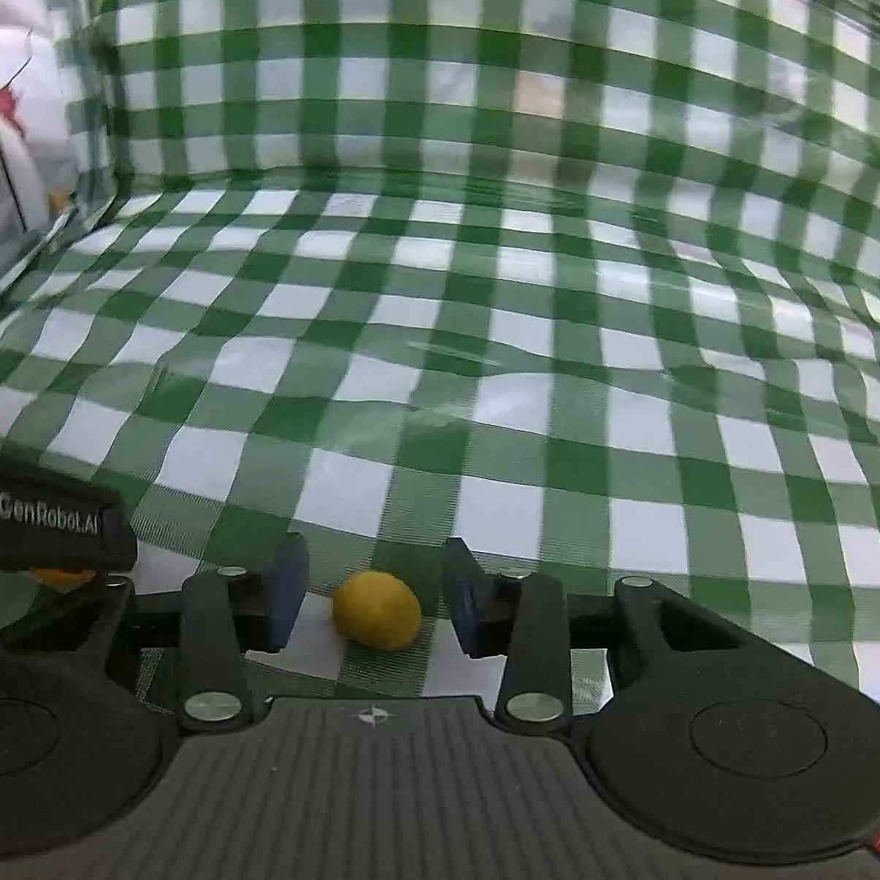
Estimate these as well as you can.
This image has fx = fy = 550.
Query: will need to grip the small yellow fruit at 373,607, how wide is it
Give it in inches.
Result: 1.2 in
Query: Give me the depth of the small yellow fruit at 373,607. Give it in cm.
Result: 16.5 cm
